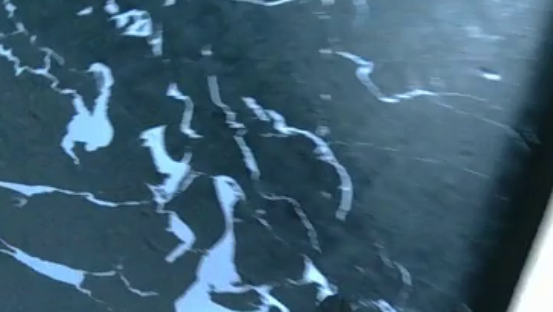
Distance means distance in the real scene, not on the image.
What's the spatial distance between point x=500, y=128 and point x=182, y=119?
3 inches
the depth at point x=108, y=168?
6 inches
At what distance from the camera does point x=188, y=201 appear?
7 inches
